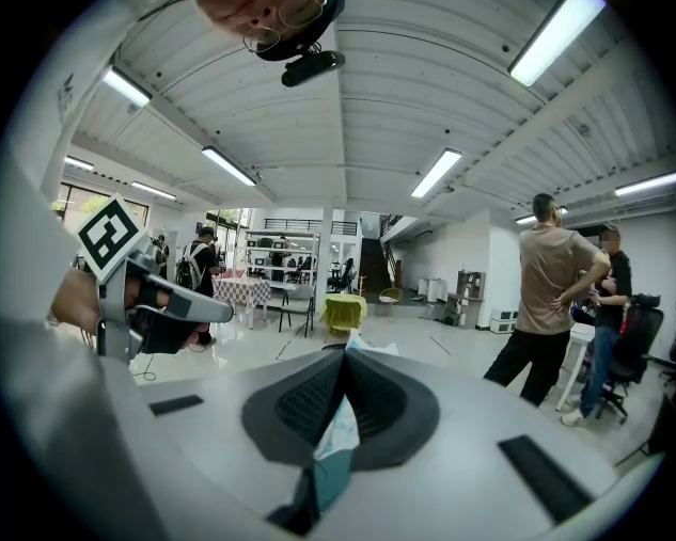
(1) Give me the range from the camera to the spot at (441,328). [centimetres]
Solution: I'd say 309 centimetres.
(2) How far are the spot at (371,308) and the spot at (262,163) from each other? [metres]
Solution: Approximately 3.93 metres.
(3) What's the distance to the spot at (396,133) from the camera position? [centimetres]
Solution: Roughly 162 centimetres.
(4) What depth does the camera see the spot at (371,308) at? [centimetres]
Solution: I'd say 394 centimetres.
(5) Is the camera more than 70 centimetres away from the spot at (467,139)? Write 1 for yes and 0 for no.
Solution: 1
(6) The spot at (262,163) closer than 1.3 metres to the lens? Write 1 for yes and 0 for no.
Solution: 0
